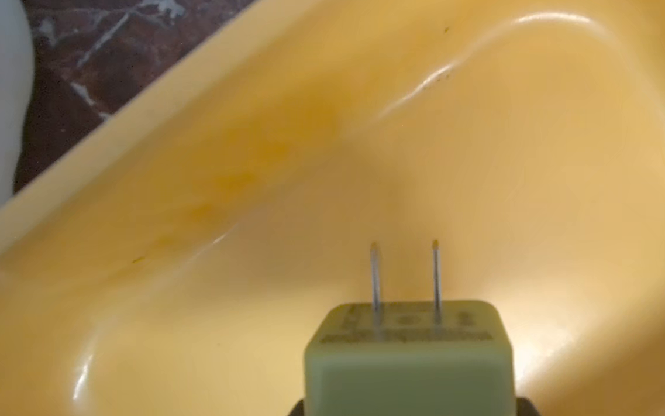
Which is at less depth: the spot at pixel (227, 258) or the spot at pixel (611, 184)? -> I'd say the spot at pixel (611, 184).
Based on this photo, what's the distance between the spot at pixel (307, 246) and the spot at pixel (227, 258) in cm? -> I get 2.6 centimetres.
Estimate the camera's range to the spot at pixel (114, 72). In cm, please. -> 14.1 centimetres, roughly.
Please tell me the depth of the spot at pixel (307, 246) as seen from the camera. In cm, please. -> About 13.1 centimetres.
